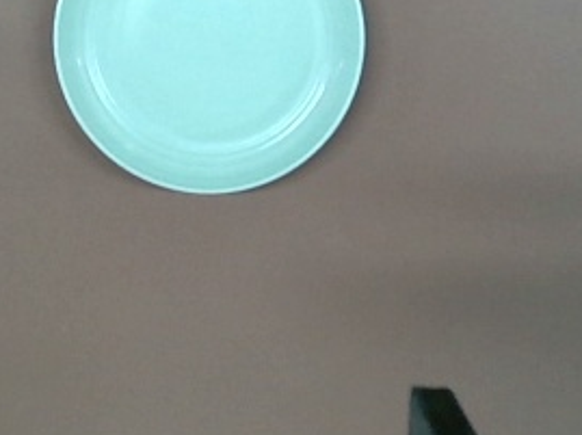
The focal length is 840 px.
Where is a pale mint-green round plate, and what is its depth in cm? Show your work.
Pixel: (208, 31)
Endpoints: (57, 8), (360, 69)
Span in pixels = sqrt((360 - 57)**2 + (69 - 8)**2) = 309 px
True span ~ 20.0 cm
Depth = focal length * true span / span in pixels = 840 * 20.0 / 309 = 54.4 cm
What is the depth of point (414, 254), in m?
0.581
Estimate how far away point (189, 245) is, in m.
0.583
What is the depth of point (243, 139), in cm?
56.6
